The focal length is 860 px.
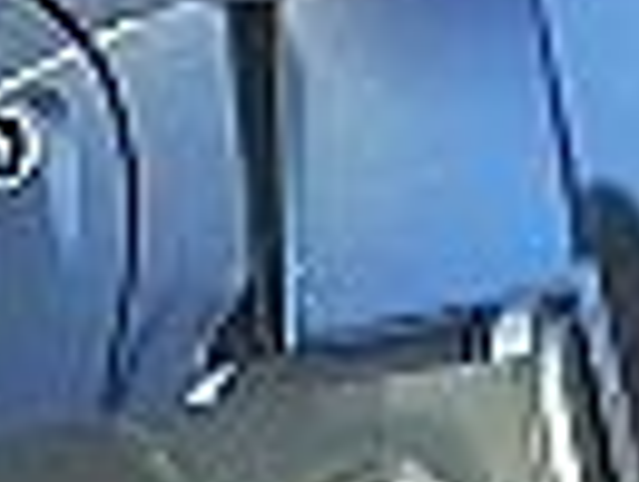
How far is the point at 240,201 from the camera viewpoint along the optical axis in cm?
52.2

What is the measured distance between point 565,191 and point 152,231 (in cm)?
25.3

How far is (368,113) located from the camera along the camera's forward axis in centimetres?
52.8

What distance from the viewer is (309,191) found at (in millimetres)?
533

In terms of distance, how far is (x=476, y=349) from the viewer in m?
0.367

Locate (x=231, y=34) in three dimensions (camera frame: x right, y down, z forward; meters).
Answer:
(-0.051, -0.126, 0.555)

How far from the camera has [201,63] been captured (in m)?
0.556

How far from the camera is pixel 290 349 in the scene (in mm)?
498

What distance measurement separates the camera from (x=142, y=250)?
21.63 inches

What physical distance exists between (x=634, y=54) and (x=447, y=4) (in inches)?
5.68

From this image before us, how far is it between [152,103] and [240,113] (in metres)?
0.064

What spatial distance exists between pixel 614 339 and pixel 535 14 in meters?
0.204

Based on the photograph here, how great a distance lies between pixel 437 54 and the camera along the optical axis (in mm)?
515

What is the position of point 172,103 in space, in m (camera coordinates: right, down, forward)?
(-0.088, -0.084, 0.562)

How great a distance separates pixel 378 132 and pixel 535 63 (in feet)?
0.333

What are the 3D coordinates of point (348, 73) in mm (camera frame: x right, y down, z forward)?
(20, -103, 546)

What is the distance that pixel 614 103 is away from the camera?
16.12 inches
